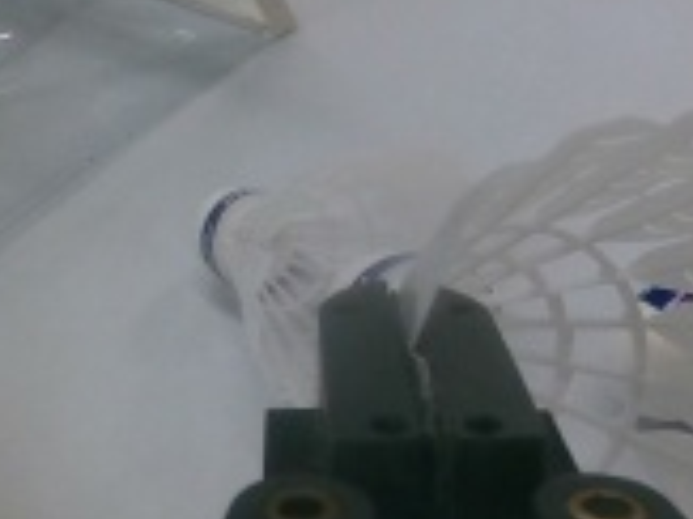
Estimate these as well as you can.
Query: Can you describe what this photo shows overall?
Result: White shuttlecocks with blue bands lie on a plain white surface, close to the camera. The dark jaws of a gripper reach in from the bottom, right beside them. Part of a clear, see-through object is in the top left corner.
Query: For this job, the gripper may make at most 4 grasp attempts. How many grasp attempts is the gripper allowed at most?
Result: The gripper is allowed at most 4 grasp attempts.
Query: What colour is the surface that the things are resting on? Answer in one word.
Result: White
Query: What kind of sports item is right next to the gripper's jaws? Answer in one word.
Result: Shuttlecock
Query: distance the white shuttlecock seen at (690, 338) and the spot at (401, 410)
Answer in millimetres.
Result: 71
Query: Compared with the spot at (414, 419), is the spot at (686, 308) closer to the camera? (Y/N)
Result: N
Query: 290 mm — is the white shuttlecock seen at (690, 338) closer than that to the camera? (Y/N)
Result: Y
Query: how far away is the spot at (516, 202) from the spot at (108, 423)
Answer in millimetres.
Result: 135
